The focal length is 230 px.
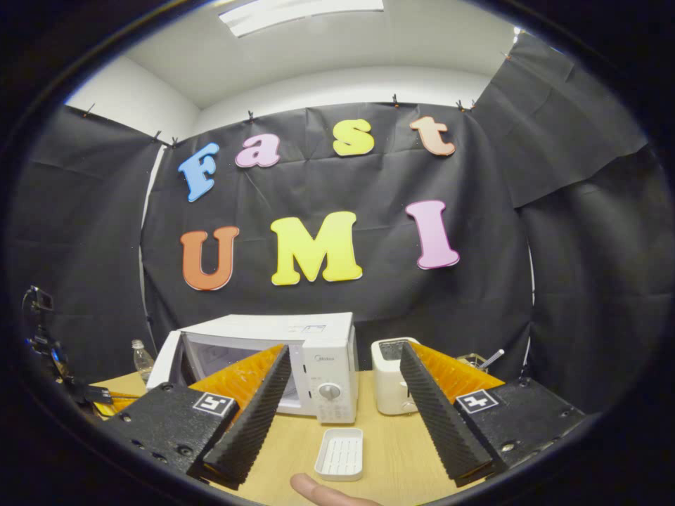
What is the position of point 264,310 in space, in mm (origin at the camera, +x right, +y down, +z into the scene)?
(-291, 263, 842)

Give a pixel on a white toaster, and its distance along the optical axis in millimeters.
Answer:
(391, 376), 383 millimeters

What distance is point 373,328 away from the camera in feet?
2.584

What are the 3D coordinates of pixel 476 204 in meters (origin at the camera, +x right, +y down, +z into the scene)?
(0.594, -0.237, 0.814)

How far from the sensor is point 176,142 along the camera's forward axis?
101.5 cm

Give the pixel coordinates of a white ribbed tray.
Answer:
(339, 453)

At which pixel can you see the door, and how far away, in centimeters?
(166, 360), 34.7 centimeters

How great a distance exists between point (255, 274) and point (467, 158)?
43.82 inches

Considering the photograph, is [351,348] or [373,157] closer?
[351,348]

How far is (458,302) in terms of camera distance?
2.472ft

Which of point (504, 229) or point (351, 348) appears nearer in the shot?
point (351, 348)

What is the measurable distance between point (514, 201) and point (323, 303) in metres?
0.960

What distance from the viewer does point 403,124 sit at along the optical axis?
0.934 m

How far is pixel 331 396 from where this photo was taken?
344 millimetres

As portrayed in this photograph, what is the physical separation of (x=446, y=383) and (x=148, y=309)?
3.810 feet

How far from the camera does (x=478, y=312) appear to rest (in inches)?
28.75

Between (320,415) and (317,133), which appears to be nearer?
(320,415)

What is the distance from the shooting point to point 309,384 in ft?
1.173

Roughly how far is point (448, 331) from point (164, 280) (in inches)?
49.74

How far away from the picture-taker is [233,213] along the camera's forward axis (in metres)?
0.921

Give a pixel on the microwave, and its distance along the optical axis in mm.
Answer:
(304, 338), 410 mm
